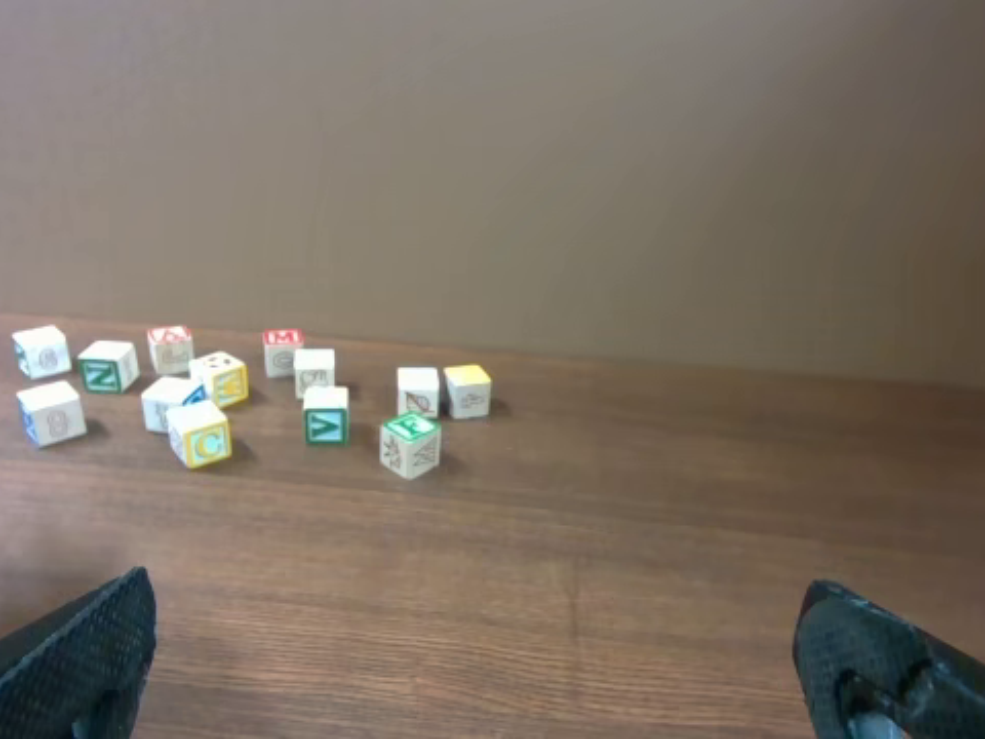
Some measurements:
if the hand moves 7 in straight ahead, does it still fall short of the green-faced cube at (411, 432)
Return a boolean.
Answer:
true
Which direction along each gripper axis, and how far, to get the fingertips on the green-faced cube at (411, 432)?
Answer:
left: 1.7 in, down: 5.8 in, forward: 12.1 in
